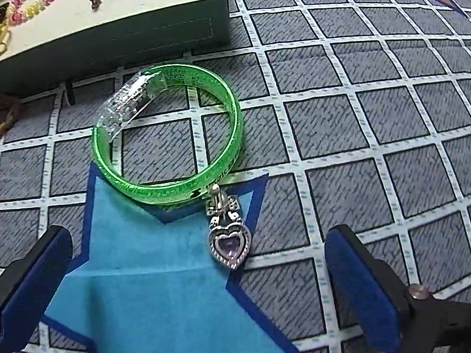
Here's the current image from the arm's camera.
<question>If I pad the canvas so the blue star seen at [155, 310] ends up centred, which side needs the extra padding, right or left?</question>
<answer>Left</answer>
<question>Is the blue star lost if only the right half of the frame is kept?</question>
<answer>Yes</answer>
